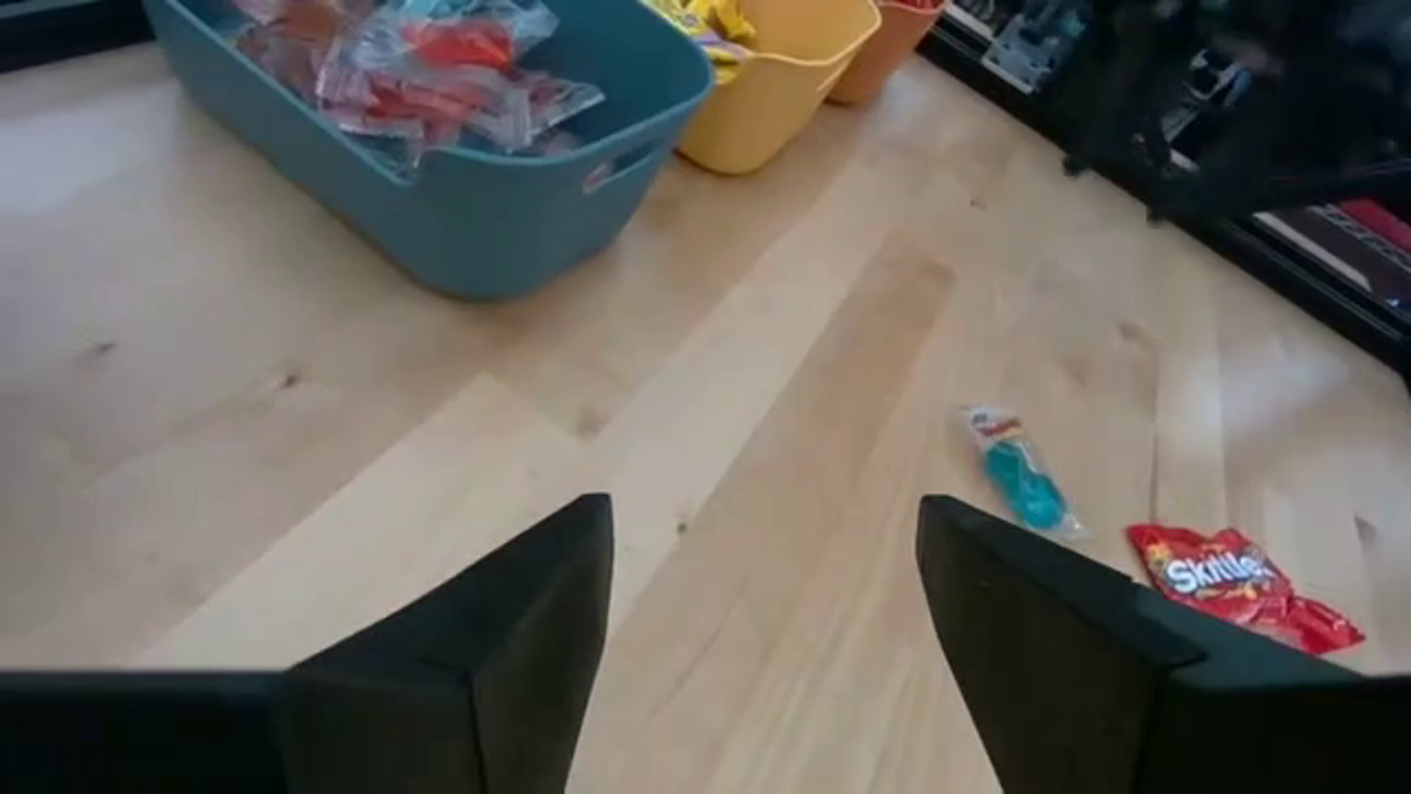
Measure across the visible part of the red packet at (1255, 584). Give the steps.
True size ~ 10.2 cm
Endpoints: (1128, 535), (1347, 620)
Size in the image = sqrt((1347 - 1128)**2 + (620 - 535)**2) = 235 px
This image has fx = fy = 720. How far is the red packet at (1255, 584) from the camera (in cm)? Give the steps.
Distance from the camera = focal length * true size / size in the image = 720 * 10.2 / 235 = 31.3 cm
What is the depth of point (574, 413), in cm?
26.7
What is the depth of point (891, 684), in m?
0.249
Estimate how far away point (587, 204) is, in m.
0.262
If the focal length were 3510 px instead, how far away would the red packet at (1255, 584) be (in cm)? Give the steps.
Distance from the camera = focal length * true size / size in the image = 3510 * 10.2 / 235 = 152.3 cm
